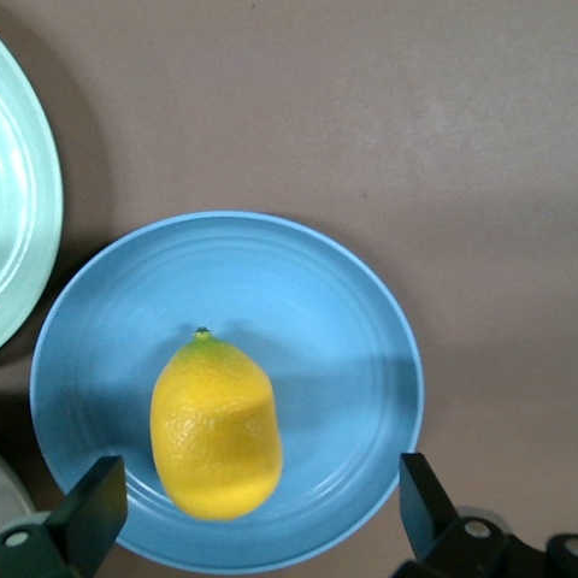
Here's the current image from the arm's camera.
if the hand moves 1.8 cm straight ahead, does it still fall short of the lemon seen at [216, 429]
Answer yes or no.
yes
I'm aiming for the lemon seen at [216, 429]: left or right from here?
From the hand's current position, the lemon seen at [216, 429] is to the left.
